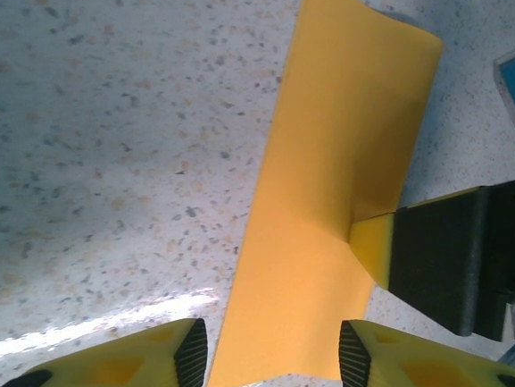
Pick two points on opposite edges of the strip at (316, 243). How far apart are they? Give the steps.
Real span ≈ 20.0 cm
Opposite edges: (284, 373), (375, 11)
Span in pixels = √((375 − 284)² + (373 − 11)²) = 373 px
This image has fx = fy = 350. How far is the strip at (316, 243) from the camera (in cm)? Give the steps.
Distance = focal length × real span / span in pixels = 350 × 20.0 / 373 = 18.8 cm
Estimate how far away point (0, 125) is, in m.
0.09
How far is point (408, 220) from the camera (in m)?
0.15
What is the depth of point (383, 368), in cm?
6.3
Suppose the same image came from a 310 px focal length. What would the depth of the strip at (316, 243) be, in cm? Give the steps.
Distance = focal length × real span / span in pixels = 310 × 20.0 / 373 = 16.6 cm
